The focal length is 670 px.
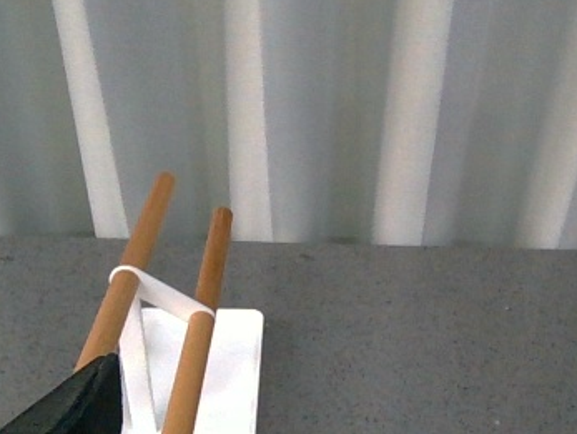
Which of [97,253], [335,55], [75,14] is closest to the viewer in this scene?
[75,14]

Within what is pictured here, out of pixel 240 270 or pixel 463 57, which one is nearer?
pixel 463 57

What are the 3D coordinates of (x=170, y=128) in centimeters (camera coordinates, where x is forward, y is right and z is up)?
(65.1, -11.3, 8.4)

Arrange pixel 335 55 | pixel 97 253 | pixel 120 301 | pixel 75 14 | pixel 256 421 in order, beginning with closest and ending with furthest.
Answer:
1. pixel 120 301
2. pixel 256 421
3. pixel 75 14
4. pixel 335 55
5. pixel 97 253

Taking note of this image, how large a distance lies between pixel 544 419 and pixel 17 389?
1.252 ft

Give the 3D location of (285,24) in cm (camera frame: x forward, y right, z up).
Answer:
(56.3, -0.2, 16.1)

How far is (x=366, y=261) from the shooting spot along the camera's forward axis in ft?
2.139

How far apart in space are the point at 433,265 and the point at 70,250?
357 millimetres

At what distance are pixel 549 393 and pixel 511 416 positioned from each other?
4.4 cm

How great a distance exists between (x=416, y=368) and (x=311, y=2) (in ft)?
1.030

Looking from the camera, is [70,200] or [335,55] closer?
[335,55]

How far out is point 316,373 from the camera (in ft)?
1.653

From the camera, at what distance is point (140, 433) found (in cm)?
44.7

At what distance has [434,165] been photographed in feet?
2.056

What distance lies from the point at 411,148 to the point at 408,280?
0.405 ft

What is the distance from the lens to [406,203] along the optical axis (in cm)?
64.8

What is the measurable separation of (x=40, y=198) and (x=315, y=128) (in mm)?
301

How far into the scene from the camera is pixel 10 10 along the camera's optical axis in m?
0.600

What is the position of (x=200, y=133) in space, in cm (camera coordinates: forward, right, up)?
(66.3, -8.6, 8.1)

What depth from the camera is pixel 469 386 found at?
49.1 centimetres

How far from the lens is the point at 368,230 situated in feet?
2.267

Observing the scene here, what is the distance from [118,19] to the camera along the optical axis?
568mm

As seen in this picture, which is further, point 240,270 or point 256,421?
point 240,270
